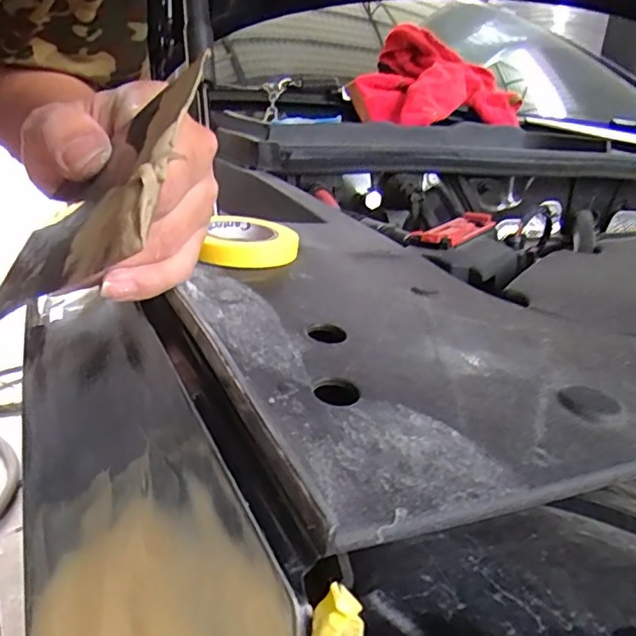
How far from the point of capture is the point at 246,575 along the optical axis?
148 millimetres

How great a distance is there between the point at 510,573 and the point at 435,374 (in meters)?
0.082

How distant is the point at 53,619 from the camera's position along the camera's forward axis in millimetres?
206

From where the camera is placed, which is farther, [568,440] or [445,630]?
[568,440]

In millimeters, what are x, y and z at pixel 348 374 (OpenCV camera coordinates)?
(11, 21, 204)

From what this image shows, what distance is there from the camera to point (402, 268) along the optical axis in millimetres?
328

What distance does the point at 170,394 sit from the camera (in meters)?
0.206

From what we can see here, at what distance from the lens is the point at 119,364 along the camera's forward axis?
24.9 centimetres

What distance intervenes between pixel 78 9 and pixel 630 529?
15.01 inches

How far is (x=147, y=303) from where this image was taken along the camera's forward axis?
0.813 ft

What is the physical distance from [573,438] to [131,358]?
0.586 feet

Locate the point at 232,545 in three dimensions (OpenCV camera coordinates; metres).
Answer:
(-0.024, 0.064, 0.155)

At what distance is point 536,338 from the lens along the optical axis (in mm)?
249

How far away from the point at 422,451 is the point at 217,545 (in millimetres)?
67

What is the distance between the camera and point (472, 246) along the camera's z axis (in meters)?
0.408

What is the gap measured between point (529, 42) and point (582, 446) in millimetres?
2201

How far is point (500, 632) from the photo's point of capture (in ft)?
0.415

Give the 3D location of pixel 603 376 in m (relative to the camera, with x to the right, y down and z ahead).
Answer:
(0.114, 0.023, 0.221)

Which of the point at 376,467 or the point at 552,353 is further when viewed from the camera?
the point at 552,353

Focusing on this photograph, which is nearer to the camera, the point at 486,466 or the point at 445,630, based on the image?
the point at 445,630

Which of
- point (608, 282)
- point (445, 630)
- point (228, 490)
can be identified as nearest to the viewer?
point (445, 630)

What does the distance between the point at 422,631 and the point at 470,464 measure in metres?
0.056

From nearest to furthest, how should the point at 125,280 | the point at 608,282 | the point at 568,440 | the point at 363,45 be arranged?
the point at 568,440 < the point at 125,280 < the point at 608,282 < the point at 363,45
